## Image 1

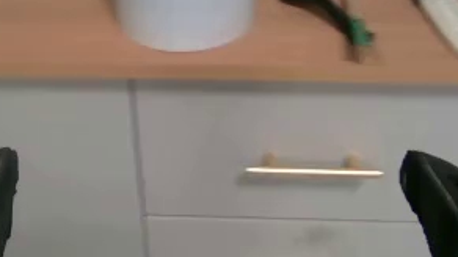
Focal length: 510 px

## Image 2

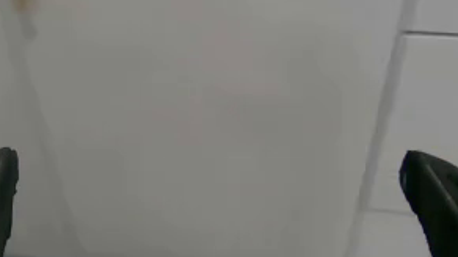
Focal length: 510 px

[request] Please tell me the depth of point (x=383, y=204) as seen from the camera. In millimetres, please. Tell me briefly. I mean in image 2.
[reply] 558 mm, roughly.
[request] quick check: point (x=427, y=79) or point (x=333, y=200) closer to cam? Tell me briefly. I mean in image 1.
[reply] Point (x=427, y=79).
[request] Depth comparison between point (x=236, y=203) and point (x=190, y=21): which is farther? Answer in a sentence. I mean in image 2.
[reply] The more distant is point (x=236, y=203).
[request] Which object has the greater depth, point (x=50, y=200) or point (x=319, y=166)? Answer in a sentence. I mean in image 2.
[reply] I think point (x=50, y=200).
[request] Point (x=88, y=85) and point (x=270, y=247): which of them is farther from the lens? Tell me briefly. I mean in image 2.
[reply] Farther: point (x=270, y=247)
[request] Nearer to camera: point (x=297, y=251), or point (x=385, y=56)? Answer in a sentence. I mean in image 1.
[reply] Point (x=385, y=56) is closer to the camera.
